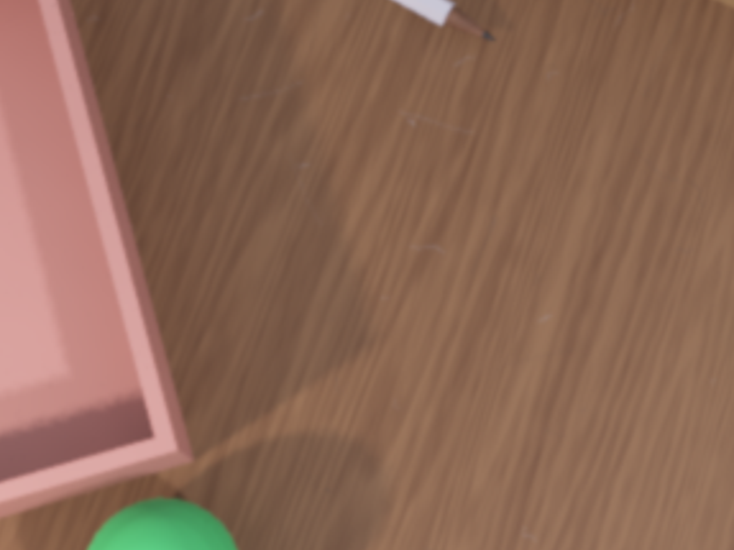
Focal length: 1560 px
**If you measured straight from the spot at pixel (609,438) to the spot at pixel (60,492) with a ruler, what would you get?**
About 210 millimeters

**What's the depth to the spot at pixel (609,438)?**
About 609 millimeters

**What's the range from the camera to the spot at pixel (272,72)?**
About 636 millimeters

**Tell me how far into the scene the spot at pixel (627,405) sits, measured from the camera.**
About 612 millimeters

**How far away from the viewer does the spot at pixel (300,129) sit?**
About 632 millimeters

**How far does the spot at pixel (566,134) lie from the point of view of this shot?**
About 632 millimeters

